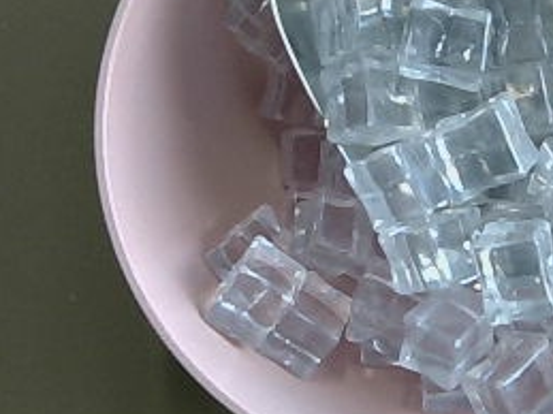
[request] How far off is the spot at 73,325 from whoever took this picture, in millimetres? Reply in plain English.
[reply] From the lens, the spot at 73,325 is about 388 mm away.
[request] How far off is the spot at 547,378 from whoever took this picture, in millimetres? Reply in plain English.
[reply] From the lens, the spot at 547,378 is about 285 mm away.
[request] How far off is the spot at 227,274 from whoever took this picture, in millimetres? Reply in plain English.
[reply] From the lens, the spot at 227,274 is about 317 mm away.
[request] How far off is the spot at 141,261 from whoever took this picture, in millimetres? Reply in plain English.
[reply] From the lens, the spot at 141,261 is about 289 mm away.
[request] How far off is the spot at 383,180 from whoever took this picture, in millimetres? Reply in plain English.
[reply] From the lens, the spot at 383,180 is about 285 mm away.
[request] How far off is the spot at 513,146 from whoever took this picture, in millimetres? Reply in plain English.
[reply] From the lens, the spot at 513,146 is about 272 mm away.
